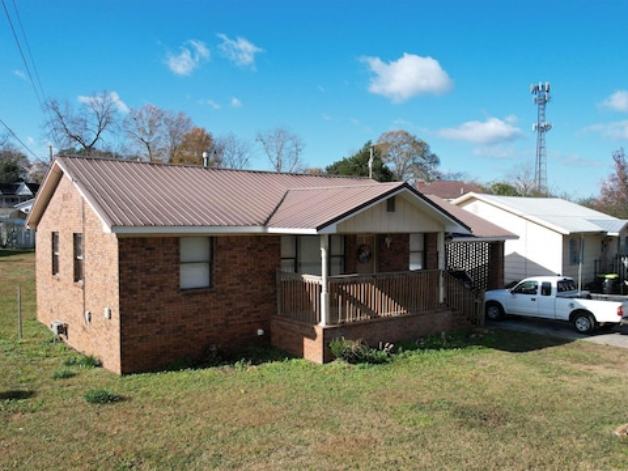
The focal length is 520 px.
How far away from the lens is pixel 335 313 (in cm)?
1202

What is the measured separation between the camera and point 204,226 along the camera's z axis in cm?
1091

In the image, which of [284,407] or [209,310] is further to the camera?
[209,310]

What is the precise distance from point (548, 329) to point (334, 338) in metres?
8.14

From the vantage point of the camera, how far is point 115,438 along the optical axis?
699 centimetres

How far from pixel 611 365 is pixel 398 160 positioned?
5721 cm

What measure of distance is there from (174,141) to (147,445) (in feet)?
166

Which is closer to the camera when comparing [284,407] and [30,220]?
[284,407]

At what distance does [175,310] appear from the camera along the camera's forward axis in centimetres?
1107

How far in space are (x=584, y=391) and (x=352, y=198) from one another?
19.7 ft

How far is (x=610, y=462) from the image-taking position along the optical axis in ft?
21.0

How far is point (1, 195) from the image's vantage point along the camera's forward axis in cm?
6727

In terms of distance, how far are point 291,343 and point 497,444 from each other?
578 centimetres

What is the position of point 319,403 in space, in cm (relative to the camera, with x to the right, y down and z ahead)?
(10, 280, 859)

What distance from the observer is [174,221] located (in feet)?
34.9

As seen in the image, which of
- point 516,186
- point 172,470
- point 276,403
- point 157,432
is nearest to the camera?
point 172,470

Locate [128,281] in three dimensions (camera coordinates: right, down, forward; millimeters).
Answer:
(-3764, 944, 10411)

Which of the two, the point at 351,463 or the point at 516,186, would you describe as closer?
the point at 351,463

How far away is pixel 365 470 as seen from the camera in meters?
6.18

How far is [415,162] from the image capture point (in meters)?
67.9

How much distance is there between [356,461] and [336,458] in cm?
25

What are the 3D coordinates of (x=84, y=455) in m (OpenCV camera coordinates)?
(-2.89, 2.78, 6.45)

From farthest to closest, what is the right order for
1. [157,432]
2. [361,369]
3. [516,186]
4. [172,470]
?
1. [516,186]
2. [361,369]
3. [157,432]
4. [172,470]
